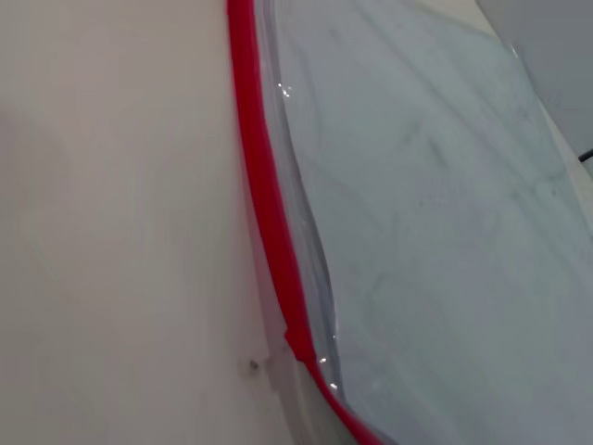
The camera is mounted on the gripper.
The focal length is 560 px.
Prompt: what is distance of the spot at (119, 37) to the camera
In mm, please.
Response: 210 mm

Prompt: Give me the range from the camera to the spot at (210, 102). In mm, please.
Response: 225 mm

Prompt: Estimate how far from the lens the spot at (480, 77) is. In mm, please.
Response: 362 mm

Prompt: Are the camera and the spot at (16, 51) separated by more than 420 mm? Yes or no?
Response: No

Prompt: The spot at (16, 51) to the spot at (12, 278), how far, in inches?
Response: 3.1 in

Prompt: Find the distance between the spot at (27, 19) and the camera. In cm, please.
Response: 19.4 cm

